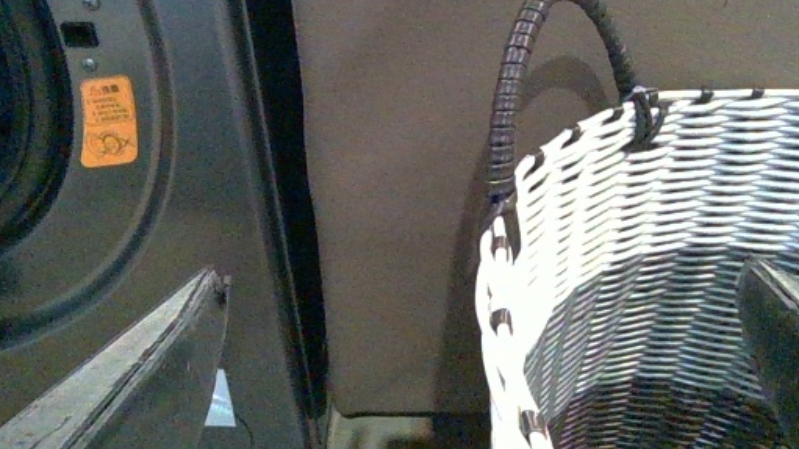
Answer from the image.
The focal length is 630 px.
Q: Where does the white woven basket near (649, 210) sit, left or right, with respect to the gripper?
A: right
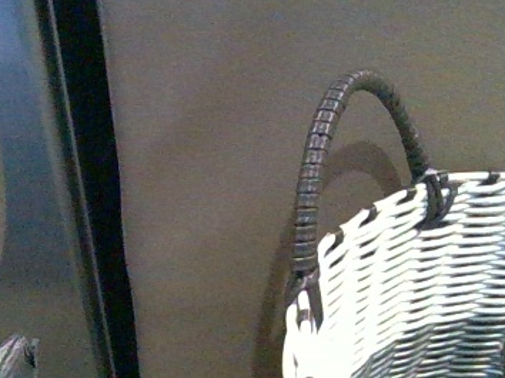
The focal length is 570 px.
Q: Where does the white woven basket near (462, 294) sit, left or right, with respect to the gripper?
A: right
